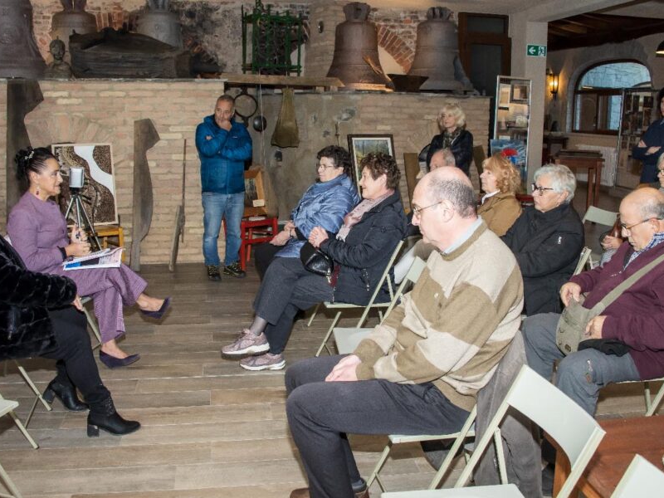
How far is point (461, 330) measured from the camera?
7.30ft

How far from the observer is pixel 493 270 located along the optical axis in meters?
2.26

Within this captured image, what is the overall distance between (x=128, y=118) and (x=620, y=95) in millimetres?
11465

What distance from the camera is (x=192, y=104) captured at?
264 inches

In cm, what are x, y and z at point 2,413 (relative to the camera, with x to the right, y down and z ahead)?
(-126, 63, 261)

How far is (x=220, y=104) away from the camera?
6.07 m

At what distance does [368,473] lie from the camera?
3.07 metres

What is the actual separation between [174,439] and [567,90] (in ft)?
50.5

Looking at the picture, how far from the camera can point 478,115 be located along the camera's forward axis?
28.3 ft

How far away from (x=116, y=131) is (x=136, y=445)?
4.10m

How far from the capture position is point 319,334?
4902 millimetres

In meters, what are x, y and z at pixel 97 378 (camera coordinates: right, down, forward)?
(-1.15, 0.63, 3.35)

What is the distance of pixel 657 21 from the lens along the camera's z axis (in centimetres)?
1183

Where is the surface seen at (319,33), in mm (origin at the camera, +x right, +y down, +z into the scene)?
(-187, -3322, 10671)

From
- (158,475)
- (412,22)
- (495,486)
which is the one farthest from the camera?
(412,22)

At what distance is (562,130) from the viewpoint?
17.0 m

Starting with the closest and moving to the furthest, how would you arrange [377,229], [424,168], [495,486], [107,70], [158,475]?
[495,486], [158,475], [377,229], [107,70], [424,168]

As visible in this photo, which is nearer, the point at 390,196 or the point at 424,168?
the point at 390,196

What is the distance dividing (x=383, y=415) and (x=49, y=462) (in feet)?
5.61

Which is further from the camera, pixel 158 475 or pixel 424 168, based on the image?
pixel 424 168

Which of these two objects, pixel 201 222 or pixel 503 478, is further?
pixel 201 222

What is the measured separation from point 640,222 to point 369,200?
1.49 metres

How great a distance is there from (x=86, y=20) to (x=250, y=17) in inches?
92.7
